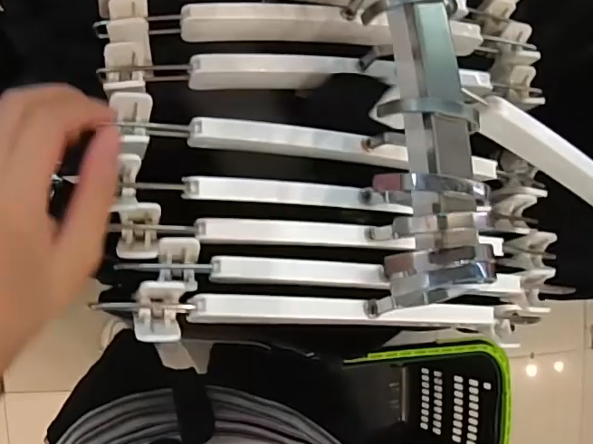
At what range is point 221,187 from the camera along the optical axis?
0.286 metres

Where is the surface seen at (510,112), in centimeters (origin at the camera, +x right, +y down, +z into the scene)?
(12.1, -6.3, 29.3)

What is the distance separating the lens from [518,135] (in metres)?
0.305

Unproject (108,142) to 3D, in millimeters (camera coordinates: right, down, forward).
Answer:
(-80, -37, 234)

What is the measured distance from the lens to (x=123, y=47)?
0.984 feet

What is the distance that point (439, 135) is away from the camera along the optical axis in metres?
0.229

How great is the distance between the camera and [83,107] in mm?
228

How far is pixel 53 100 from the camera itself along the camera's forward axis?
217 millimetres

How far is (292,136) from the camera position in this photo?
0.307 m

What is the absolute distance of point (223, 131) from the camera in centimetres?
29.6

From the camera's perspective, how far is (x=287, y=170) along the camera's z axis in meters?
0.363

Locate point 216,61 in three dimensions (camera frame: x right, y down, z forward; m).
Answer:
(-0.041, -0.091, 0.303)
